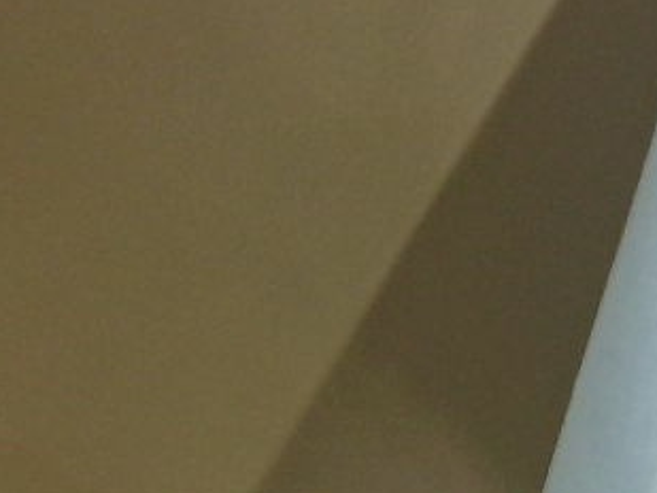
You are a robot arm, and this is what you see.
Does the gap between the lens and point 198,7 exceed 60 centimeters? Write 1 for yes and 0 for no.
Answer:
0
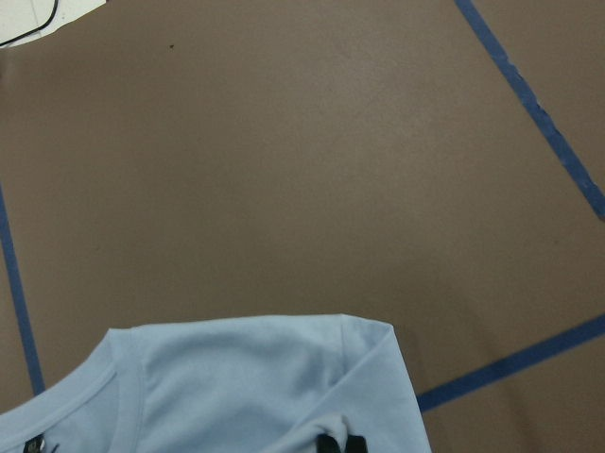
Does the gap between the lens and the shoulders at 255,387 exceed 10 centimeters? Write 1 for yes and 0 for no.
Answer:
1
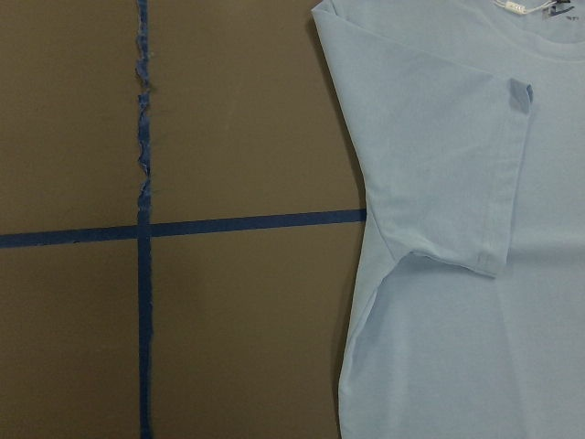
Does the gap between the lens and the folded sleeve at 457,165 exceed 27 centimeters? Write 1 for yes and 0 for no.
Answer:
1
